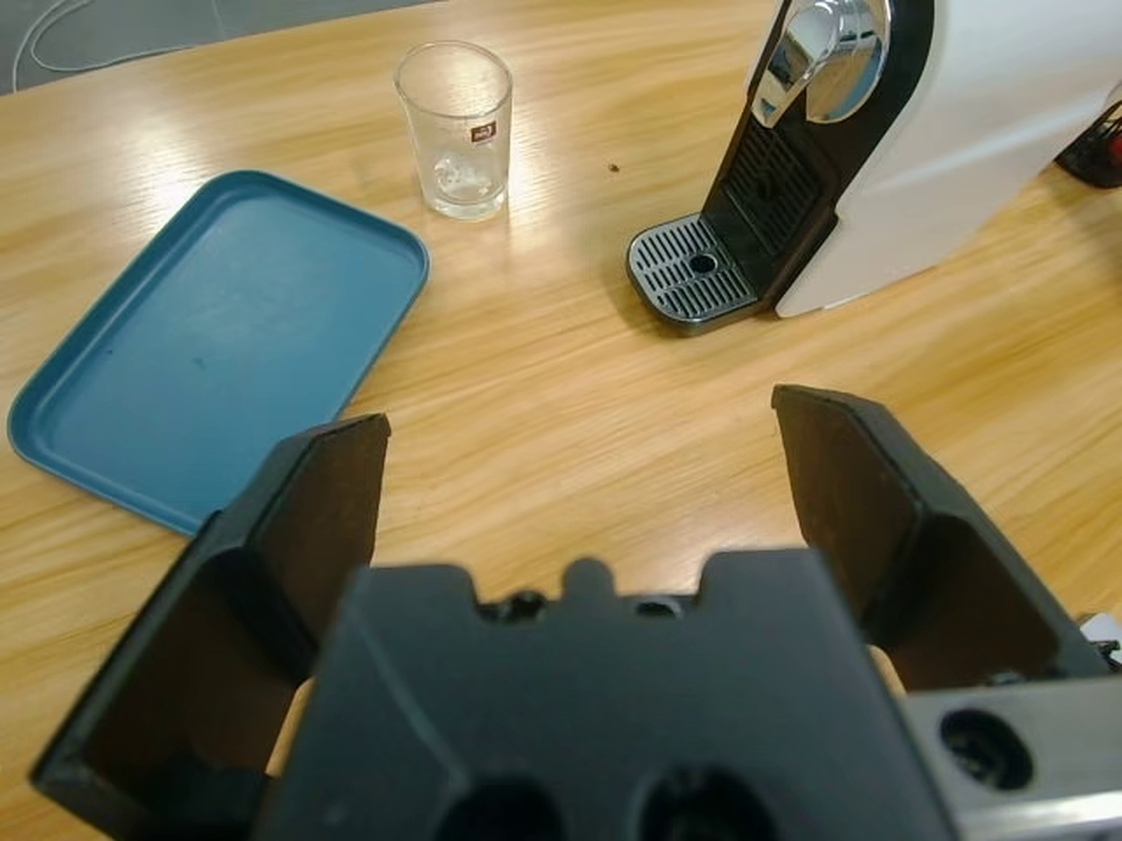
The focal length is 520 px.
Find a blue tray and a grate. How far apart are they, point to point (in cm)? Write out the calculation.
Blue tray: pixel (242, 328), depth ≈ 33.7 cm
Grate: pixel (684, 272), depth ≈ 36.4 cm
Gap across the image ≈ 29.5 cm
Depth gap = 36.4 - 33.7 = 2.7 cm
Distance = sqrt(gap across the image^2 + depth gap^2) = sqrt(29.5^2 + 2.7^2) = 29.6 cm
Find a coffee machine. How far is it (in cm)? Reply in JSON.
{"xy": [898, 118], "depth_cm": 23.5}
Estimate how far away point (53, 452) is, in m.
0.295
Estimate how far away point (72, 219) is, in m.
0.351
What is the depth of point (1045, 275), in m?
0.443
